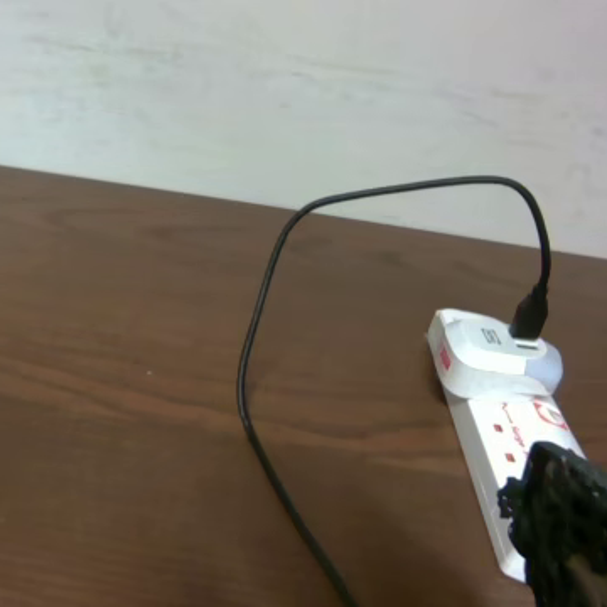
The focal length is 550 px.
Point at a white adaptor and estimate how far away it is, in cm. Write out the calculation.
Location: (498, 370)
Endpoints: (464, 451), (563, 419)
Span in pixels = sqrt((563 - 464)^2 + (451 - 419)^2) = 104 px
True span ≈ 6.3 cm
Depth = focal length * true span / span in pixels = 550 * 6.3 / 104 = 33.3 cm
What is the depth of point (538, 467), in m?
0.084
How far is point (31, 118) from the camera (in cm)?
60.4
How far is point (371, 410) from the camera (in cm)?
35.1
